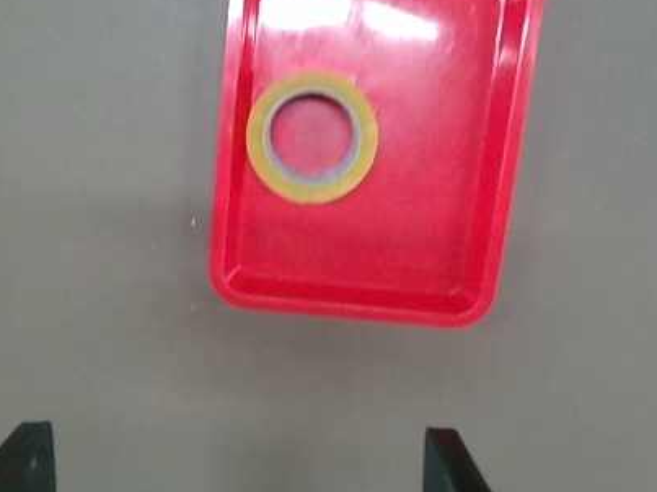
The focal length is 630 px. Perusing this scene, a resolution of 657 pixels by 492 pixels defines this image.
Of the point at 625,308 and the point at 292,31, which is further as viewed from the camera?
the point at 625,308

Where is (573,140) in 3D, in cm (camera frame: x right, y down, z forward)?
(22.4, -9.7, 58.9)

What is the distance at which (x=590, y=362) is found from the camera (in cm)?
64.4

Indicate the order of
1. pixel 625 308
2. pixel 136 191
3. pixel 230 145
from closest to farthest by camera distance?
pixel 230 145
pixel 136 191
pixel 625 308

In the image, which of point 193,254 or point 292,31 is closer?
point 292,31

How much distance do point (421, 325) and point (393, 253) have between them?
71mm

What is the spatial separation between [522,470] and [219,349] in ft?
1.096

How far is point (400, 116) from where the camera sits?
57.6 cm

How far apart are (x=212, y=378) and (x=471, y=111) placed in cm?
35.8

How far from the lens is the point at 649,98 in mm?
583

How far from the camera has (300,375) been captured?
24.97 inches

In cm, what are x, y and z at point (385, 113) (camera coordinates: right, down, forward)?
(5.1, -12.1, 57.5)

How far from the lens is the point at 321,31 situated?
0.554 m

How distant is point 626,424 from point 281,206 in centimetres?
41.3

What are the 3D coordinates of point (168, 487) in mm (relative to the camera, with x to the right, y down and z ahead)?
(-167, 252, 658)

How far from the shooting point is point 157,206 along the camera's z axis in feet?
1.923

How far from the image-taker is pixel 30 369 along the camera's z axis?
0.619 meters

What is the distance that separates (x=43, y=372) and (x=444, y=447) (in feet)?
1.895

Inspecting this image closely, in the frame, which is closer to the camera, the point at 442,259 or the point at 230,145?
the point at 230,145

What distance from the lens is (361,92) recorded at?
56.8cm

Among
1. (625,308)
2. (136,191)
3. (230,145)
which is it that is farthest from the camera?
(625,308)

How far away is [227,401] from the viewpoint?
63.7 cm
